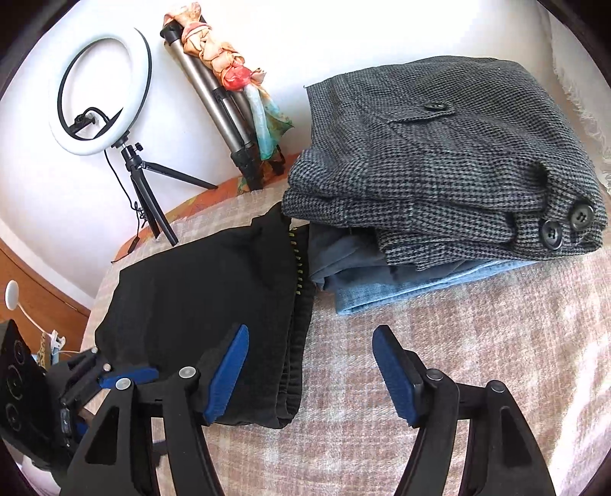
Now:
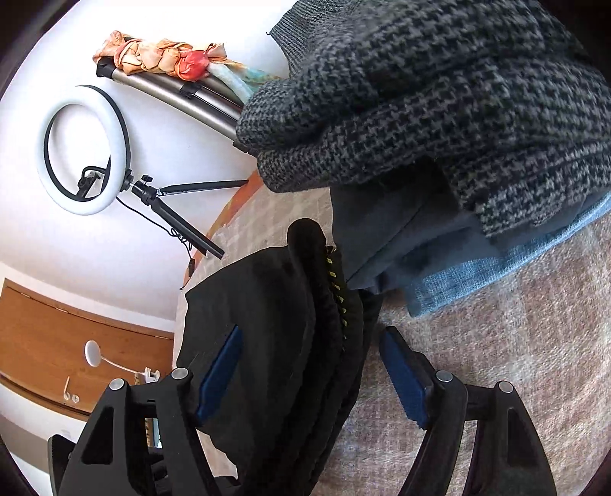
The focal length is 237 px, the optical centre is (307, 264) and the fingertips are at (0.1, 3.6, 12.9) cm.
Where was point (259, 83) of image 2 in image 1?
[272, 118]
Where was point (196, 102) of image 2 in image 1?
[220, 106]
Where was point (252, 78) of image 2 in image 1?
[270, 111]
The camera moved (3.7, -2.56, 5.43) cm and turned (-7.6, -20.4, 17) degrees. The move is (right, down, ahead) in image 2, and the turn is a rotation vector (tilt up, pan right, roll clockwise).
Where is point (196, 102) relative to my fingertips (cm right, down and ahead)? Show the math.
In image 1: (220, 106)
Lens distortion: large, but it has little effect on this depth
With the camera's turn undone = (220, 106) rotated by (7.6, 20.4, -17) degrees = (258, 96)
Shift in x = 258 - 196 = 62 px
Pixels from centre = 258 - 307 = -49 px
Depth = (focal length · move right - pixels from centre · move ahead) / shift = (237 · 3.7 - (-49) · 5.43) / 62 = (876.9 - (-266.07)) / 62 = 1142.97 / 62 = 18.4 cm
Right of the camera ≈ -11.6 cm
Down from the camera ≈ -17.0 cm
From the fingertips = (right, down, depth) - fingertips = (-11.6, -17.0, 18.4) - (0.1, 3.6, 12.9) = (-11.7, -20.6, 5.5) cm
Is that point where the fingertips would close? no
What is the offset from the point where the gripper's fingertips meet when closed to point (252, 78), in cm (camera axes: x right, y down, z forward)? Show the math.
In image 1: (270, 111)
Lens distortion: too large to triangulate
Estimated depth ≈ 19.2 cm
Right of the camera ≈ -5.9 cm
Down from the camera ≈ -20.1 cm
From the fingertips = (right, down, depth) - fingertips = (-5.9, -20.1, 19.2) - (0.1, 3.6, 12.9) = (-6.0, -23.7, 6.3) cm
Is that point where the fingertips would close? no
